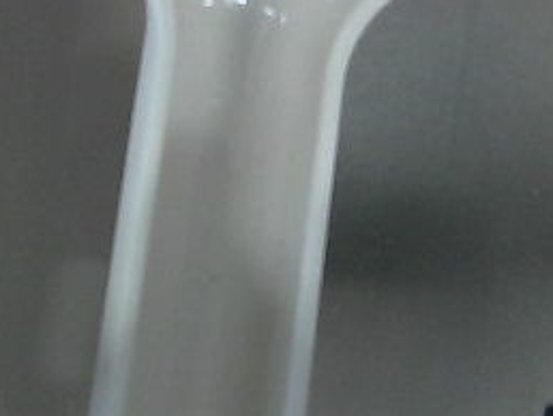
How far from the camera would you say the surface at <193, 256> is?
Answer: About 6.0 in.
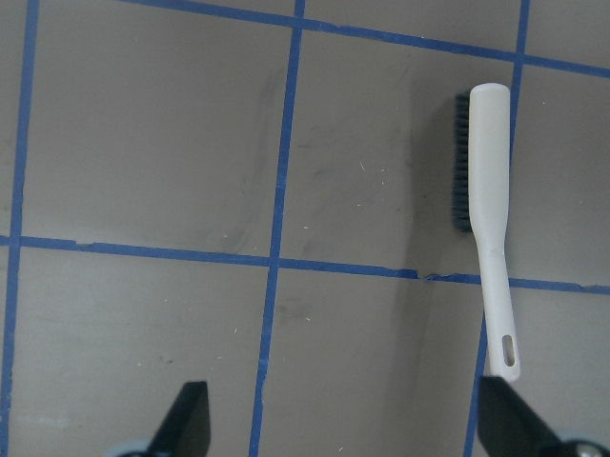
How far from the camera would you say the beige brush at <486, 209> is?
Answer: About 16.3 in.
